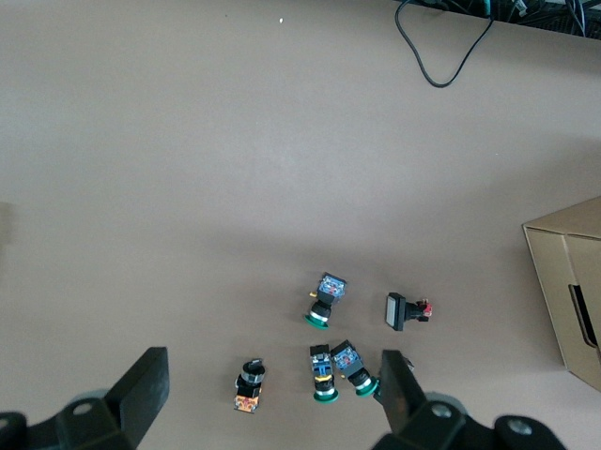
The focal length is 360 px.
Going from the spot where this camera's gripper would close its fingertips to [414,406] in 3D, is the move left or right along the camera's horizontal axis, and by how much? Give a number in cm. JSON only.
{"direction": "right", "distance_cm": 4.6}

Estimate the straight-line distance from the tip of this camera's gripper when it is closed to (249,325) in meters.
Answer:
0.419

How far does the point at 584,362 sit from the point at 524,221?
0.698ft

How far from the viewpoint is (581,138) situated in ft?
1.765

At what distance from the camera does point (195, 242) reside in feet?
1.816

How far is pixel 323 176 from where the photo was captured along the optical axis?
544 millimetres

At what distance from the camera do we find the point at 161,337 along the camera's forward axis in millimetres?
567

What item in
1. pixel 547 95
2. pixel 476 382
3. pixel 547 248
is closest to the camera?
pixel 547 248

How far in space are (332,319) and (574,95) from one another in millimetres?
492

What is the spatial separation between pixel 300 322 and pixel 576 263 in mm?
377

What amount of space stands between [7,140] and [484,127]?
0.713m

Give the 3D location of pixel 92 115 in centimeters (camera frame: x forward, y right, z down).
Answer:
(53.6, -31.3, -16.5)

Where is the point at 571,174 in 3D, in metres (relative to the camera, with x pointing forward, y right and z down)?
(0.543, 0.405, -0.078)

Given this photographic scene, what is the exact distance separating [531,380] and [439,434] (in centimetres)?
60.9

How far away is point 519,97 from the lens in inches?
20.98

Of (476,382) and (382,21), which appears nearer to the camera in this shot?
(382,21)

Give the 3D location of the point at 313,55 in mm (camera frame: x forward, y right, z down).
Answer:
(529, 15, -250)

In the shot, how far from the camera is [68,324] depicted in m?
0.566

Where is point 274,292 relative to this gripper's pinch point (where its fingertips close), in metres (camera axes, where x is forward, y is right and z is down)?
(0.396, -0.033, 0.043)

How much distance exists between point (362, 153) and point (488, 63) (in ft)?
0.745

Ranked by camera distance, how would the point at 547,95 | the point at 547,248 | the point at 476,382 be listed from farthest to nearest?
the point at 476,382
the point at 547,95
the point at 547,248

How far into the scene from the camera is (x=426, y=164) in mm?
542

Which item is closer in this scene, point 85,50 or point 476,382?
point 85,50

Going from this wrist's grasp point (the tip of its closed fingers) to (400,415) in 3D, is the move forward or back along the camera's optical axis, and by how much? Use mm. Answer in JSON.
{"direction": "back", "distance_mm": 45}

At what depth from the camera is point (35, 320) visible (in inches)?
22.26

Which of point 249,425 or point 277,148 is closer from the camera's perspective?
point 277,148

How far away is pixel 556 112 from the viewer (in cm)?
53.5
